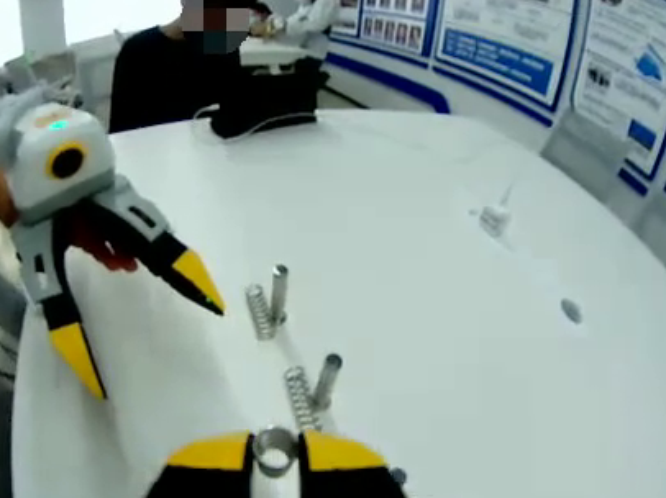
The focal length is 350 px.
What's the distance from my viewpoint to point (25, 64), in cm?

144.2 cm

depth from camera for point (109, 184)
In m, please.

0.206 m

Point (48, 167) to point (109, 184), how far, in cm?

6.0 cm

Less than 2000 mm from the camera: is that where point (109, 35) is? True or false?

False

